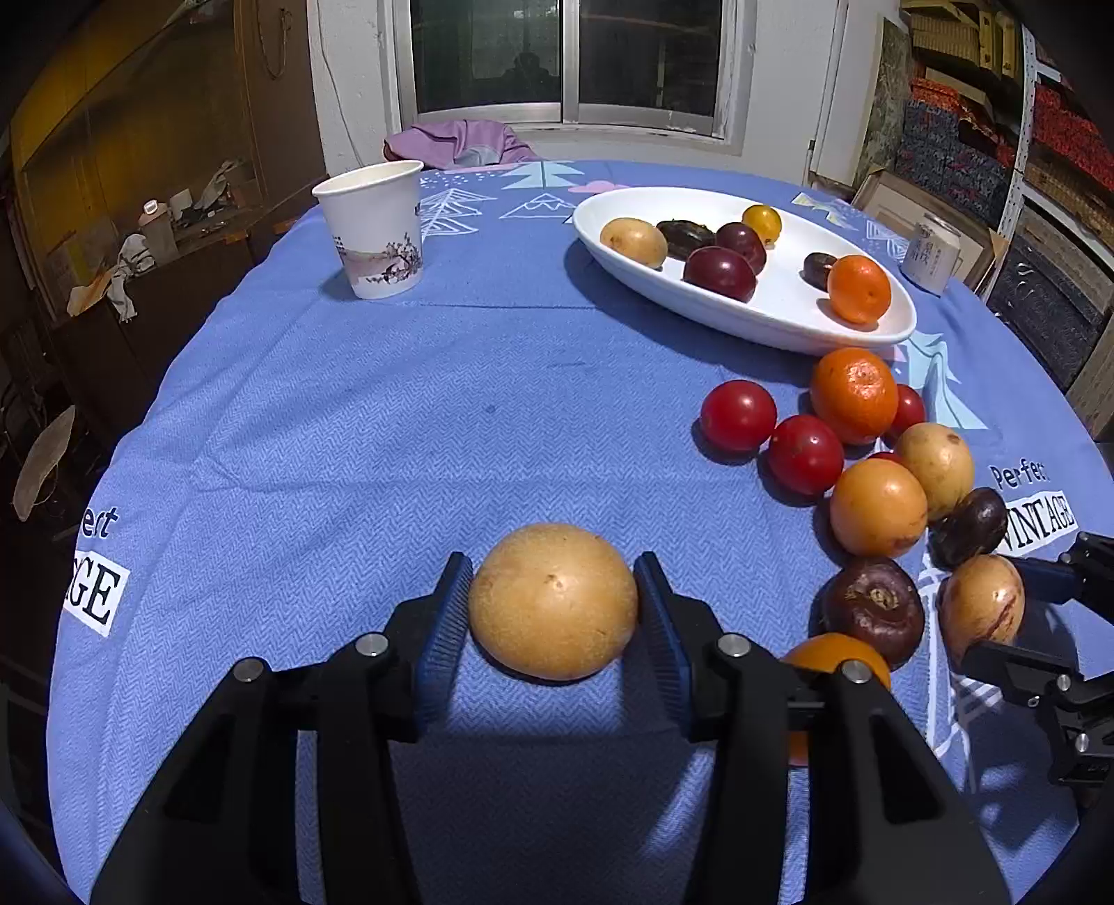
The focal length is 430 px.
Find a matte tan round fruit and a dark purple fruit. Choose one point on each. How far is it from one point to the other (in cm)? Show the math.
Matte tan round fruit: pixel (555, 595), depth ≈ 9.8 cm
Dark purple fruit: pixel (714, 268), depth ≈ 19.3 cm
Offset across the image ≈ 15.4 cm
Depth offset = 19.3 - 9.8 = 9.5 cm
Distance = sqrt(offset across the image^2 + depth offset^2) = sqrt(15.4^2 + 9.5^2) = 18.1 cm
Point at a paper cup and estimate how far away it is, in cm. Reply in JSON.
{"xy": [369, 205], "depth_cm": 20.1}
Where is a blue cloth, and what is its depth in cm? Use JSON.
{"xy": [326, 441], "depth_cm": 16.6}
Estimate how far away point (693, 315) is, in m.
0.201
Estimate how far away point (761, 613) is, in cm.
12.2
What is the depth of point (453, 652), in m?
0.095
